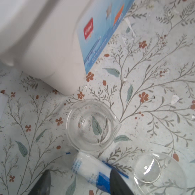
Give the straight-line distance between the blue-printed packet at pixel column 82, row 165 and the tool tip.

7.7 cm.

